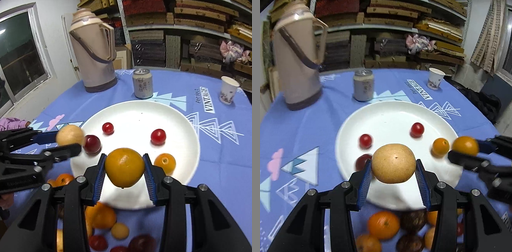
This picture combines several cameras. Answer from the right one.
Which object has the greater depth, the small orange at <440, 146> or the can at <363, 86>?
can
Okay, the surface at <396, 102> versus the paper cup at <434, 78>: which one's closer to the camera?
surface at <396, 102>
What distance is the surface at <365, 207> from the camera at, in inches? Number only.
6.2
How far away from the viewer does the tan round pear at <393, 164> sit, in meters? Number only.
0.099
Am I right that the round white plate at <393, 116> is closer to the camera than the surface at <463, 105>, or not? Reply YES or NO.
YES
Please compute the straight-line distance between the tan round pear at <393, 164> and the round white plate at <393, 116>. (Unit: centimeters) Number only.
21.5
